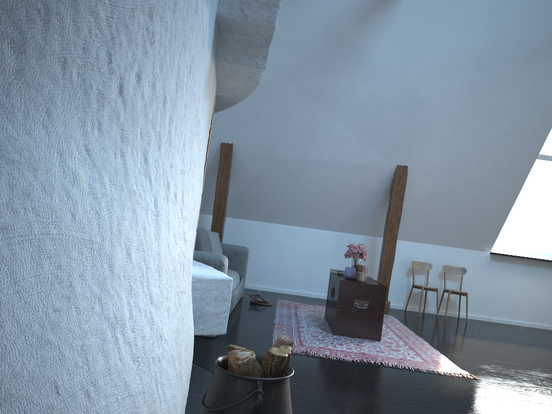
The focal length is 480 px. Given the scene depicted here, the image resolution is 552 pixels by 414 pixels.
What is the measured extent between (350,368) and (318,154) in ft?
10.8

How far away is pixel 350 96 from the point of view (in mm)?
5482

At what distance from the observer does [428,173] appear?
5996 mm

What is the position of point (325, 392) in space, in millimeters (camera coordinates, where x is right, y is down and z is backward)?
(274, 1020, -2626)

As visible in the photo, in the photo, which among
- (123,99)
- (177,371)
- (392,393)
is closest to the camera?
(123,99)

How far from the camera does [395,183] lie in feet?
19.6

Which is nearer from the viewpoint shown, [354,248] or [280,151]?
[354,248]

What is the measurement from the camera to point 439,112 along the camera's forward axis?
216 inches

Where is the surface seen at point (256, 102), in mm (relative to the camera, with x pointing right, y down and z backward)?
(-232, -1232, -5647)

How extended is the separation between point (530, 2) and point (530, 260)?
139 inches

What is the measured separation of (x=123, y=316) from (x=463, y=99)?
5.30 meters

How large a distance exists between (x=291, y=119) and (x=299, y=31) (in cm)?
105

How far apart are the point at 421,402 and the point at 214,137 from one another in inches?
164

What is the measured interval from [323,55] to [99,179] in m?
4.71

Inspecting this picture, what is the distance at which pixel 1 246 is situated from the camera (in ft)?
2.13

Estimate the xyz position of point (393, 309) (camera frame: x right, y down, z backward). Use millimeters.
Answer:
(1619, 1404, -6569)

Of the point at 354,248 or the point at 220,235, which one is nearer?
the point at 354,248

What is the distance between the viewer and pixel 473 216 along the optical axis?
249 inches

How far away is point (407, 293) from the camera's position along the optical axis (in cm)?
665

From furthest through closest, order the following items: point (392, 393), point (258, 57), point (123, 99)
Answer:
point (392, 393) > point (258, 57) > point (123, 99)

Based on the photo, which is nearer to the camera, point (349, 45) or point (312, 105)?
point (349, 45)

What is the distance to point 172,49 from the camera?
3.74ft

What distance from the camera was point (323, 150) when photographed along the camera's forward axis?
595 centimetres
